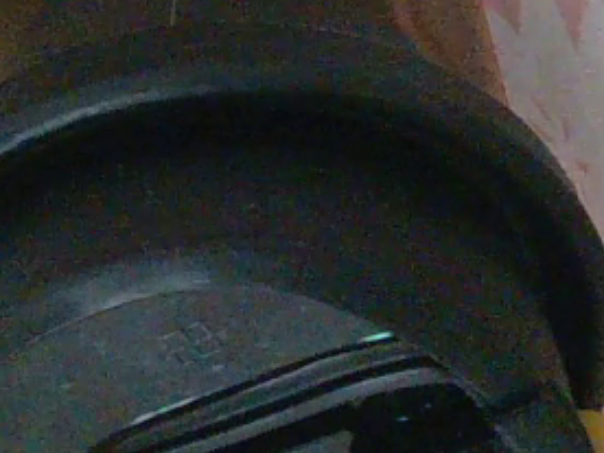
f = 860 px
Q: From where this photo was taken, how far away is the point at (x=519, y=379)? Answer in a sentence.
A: From where the picture was taken, the point at (x=519, y=379) is about 7.5 centimetres away.
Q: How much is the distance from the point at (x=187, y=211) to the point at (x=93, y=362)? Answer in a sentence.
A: The actual distance between the point at (x=187, y=211) and the point at (x=93, y=362) is close to 1.5 centimetres.
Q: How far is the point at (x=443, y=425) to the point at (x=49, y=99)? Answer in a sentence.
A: The point at (x=443, y=425) and the point at (x=49, y=99) sit about 4.5 centimetres from each other.
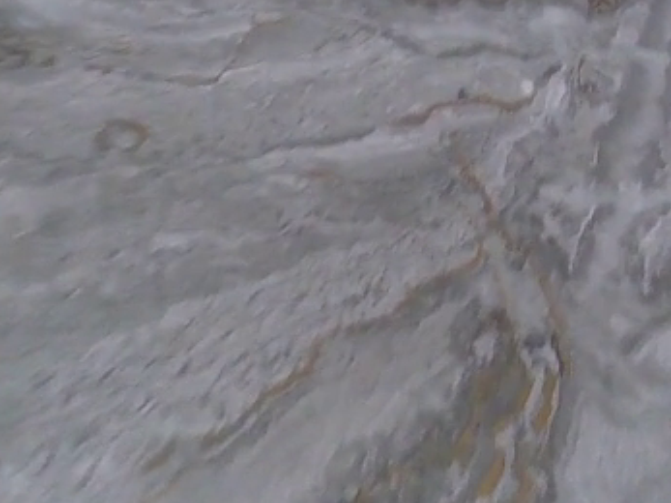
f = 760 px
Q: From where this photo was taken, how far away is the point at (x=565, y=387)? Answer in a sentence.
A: From where the picture was taken, the point at (x=565, y=387) is about 20.3 centimetres away.
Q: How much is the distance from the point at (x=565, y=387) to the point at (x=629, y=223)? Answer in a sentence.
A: The actual distance between the point at (x=565, y=387) and the point at (x=629, y=223) is close to 5.6 centimetres.
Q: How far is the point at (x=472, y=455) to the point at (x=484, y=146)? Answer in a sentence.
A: The point at (x=472, y=455) and the point at (x=484, y=146) sit about 9.3 centimetres from each other.
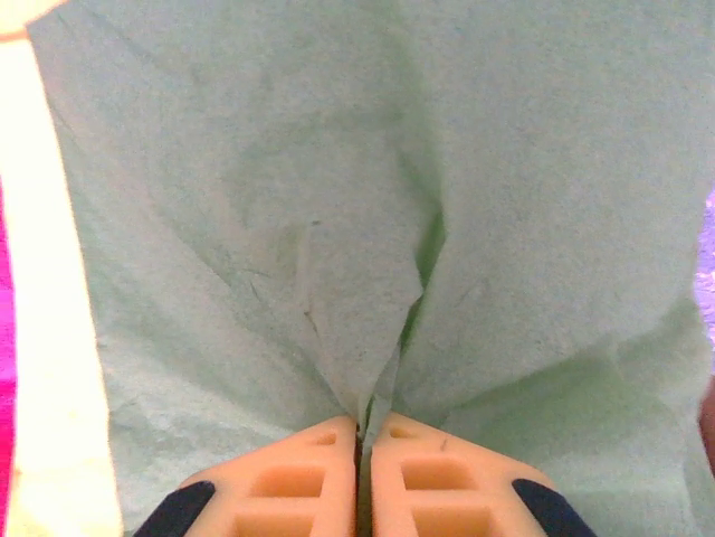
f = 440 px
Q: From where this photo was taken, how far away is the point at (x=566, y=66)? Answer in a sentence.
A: From where the picture was taken, the point at (x=566, y=66) is about 13.2 centimetres away.
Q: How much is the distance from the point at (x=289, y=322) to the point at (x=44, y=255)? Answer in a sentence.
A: The actual distance between the point at (x=289, y=322) and the point at (x=44, y=255) is close to 7.8 centimetres.
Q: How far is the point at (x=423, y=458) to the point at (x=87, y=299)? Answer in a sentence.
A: The point at (x=423, y=458) and the point at (x=87, y=299) sit about 11.4 centimetres from each other.
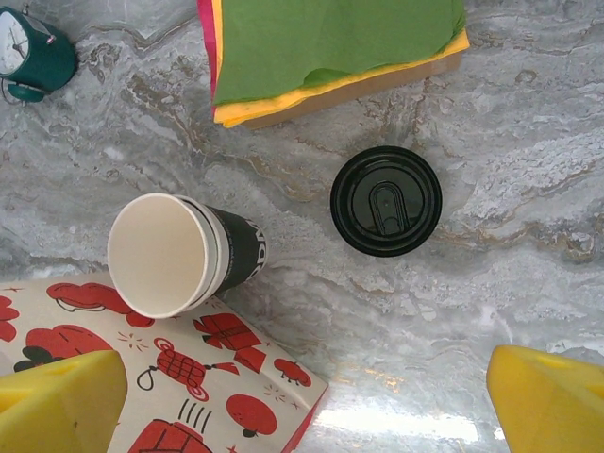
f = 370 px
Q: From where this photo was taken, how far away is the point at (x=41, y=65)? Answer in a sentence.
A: From where the picture was taken, the point at (x=41, y=65) is about 43.3 centimetres away.
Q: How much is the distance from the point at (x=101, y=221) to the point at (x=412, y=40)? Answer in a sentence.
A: The actual distance between the point at (x=101, y=221) and the point at (x=412, y=40) is close to 39.7 centimetres.
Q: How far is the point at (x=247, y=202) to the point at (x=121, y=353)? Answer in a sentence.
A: The point at (x=247, y=202) and the point at (x=121, y=353) sit about 19.0 centimetres from each other.
